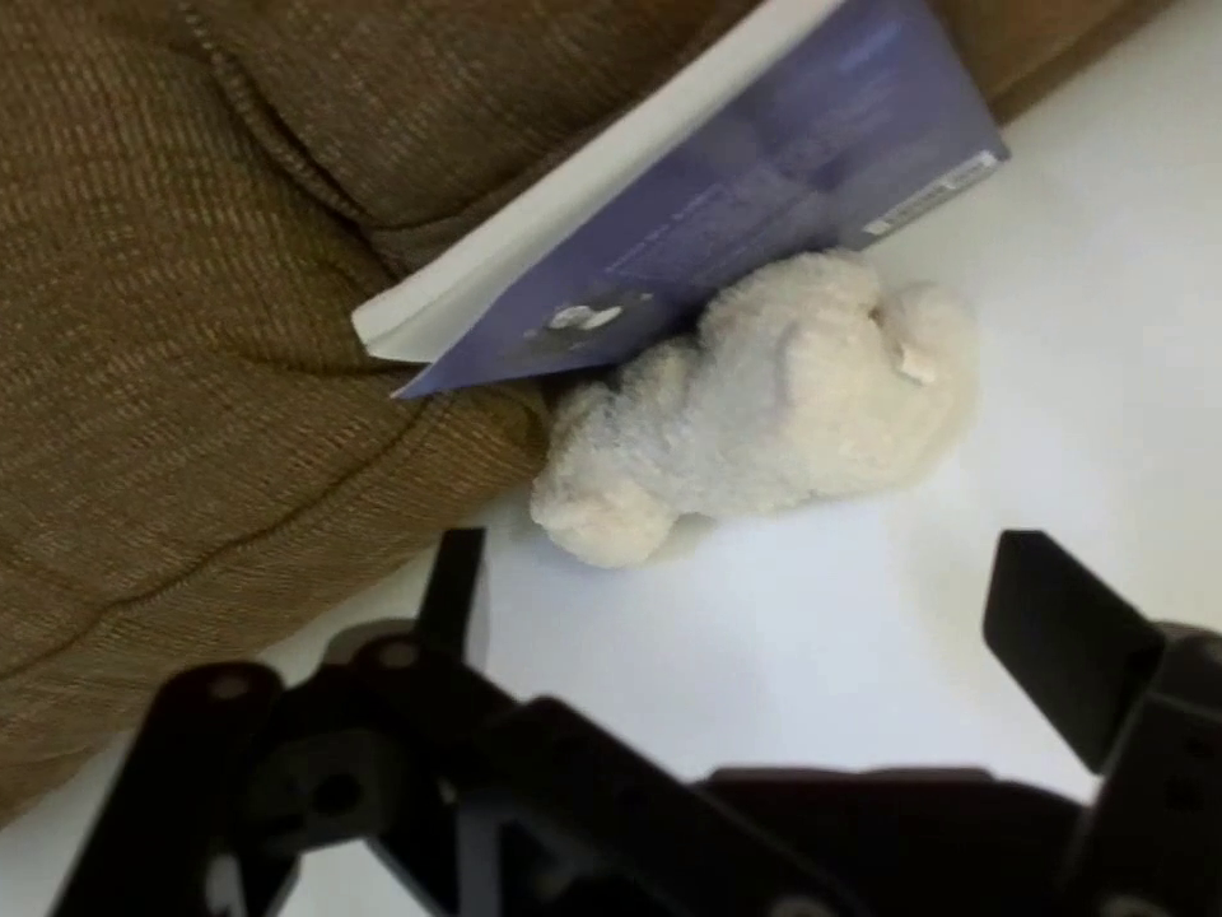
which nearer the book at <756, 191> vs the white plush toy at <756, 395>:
book
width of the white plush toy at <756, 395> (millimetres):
82
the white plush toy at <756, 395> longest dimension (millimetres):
169
